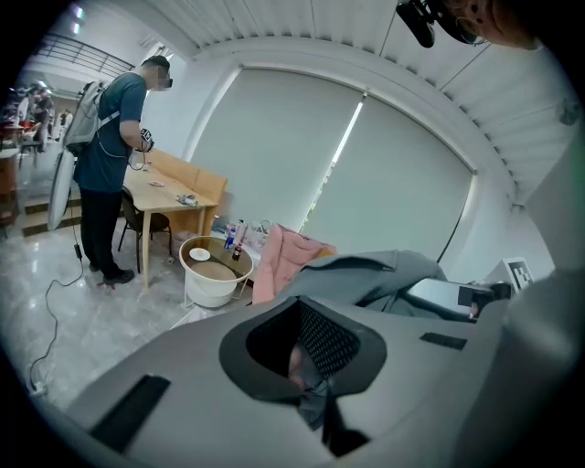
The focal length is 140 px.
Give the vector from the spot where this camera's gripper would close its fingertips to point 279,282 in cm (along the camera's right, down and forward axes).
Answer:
(-11.8, 32.6, 88.5)

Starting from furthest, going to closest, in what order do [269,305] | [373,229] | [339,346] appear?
[373,229]
[269,305]
[339,346]

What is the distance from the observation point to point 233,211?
1546mm

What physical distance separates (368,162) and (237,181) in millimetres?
1445

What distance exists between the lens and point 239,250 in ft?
3.533

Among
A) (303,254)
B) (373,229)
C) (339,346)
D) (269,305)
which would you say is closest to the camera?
(339,346)

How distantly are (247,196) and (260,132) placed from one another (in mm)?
763

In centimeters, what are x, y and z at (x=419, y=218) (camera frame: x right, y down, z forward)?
(141.7, -15.2, 124.7)

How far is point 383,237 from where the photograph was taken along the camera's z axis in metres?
1.330

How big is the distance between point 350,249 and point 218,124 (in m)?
2.227

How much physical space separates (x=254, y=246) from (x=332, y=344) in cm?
145.2

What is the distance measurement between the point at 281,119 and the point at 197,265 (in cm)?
167.7

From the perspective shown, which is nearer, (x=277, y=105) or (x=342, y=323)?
(x=342, y=323)

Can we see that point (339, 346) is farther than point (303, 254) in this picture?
No

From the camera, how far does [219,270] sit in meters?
0.968

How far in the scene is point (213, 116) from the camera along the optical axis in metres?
1.362

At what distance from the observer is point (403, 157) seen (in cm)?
114.6

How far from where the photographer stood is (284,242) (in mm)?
1090

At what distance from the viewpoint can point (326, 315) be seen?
7.5 cm

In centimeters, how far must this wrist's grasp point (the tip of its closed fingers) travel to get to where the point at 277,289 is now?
94.0

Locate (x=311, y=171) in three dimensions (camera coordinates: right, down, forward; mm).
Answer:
(181, -637, 1365)

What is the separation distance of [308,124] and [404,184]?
1.217 meters

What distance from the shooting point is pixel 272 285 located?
807 mm

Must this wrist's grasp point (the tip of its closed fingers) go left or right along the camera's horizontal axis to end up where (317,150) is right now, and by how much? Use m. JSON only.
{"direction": "right", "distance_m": 0.241}

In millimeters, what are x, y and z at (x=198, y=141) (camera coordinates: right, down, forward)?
(-1277, -1228, 1440)

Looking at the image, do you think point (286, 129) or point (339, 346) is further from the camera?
point (286, 129)

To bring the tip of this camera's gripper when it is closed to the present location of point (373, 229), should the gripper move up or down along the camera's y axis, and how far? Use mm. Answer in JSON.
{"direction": "up", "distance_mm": 79}
